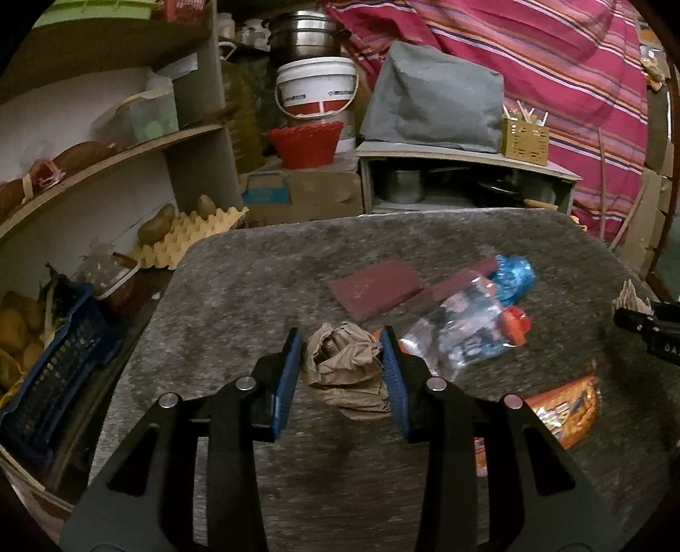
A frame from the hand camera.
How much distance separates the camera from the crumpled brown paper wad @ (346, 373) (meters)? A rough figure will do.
0.11 m
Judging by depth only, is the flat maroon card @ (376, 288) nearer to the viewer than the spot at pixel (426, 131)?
Yes
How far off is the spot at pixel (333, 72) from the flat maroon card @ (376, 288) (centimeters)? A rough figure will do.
82 cm
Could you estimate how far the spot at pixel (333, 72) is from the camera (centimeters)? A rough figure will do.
71 cm
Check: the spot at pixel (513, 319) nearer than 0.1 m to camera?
No
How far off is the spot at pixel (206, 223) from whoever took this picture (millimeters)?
645 mm
